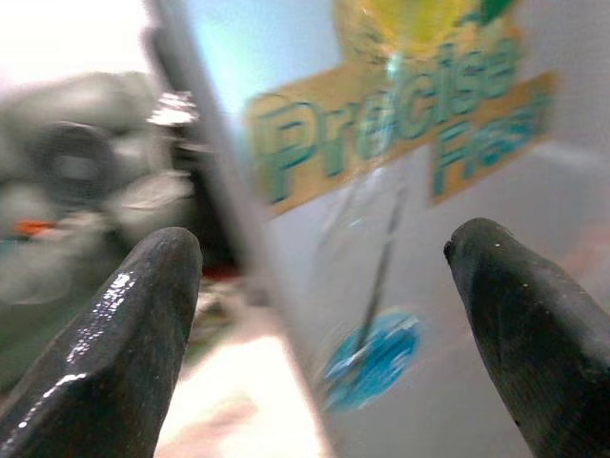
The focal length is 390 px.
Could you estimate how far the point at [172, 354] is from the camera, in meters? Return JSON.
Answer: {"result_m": 0.078}
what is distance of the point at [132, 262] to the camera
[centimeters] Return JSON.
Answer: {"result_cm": 7.7}
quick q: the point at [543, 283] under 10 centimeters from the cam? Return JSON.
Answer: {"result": true}
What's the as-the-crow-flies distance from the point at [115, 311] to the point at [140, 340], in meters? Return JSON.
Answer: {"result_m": 0.006}
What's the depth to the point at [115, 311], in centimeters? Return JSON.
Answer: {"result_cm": 6.4}
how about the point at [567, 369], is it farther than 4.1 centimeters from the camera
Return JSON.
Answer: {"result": true}
